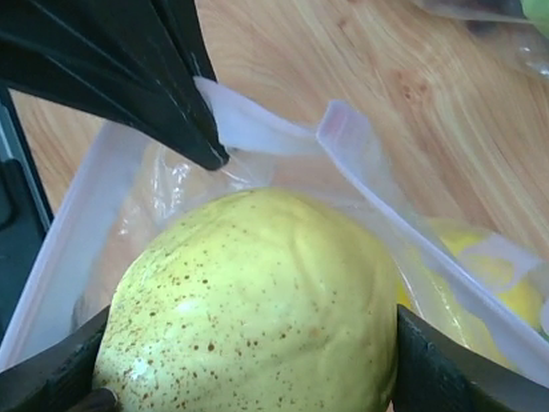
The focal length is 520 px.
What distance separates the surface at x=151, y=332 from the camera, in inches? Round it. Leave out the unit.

4

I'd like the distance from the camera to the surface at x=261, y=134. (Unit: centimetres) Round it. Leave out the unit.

15

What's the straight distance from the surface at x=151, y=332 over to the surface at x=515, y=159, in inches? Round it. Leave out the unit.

12

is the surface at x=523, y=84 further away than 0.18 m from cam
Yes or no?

yes

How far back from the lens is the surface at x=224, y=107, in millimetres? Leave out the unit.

148

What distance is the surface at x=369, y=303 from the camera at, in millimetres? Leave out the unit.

110

